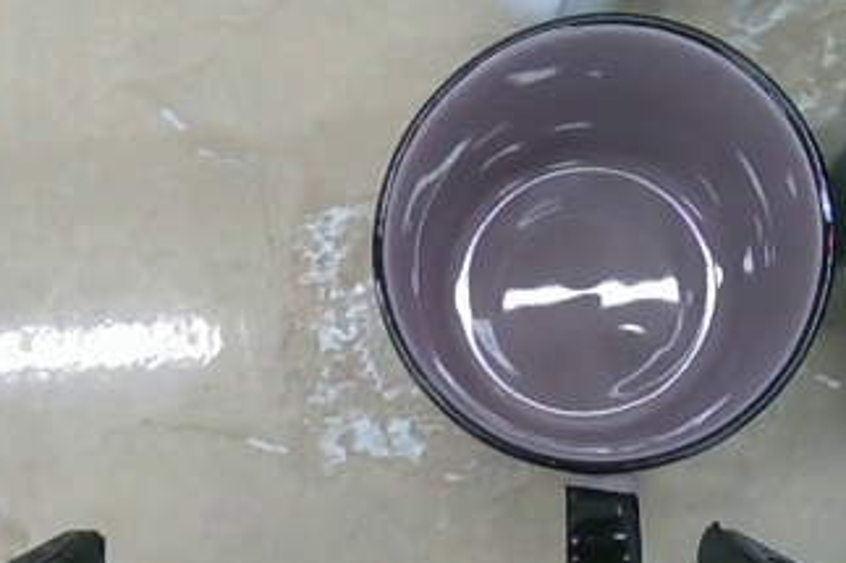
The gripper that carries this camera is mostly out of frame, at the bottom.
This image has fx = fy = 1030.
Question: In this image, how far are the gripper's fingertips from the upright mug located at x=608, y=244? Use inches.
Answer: The distance from the fingertips to the upright mug located at x=608, y=244 is 6.0 inches.

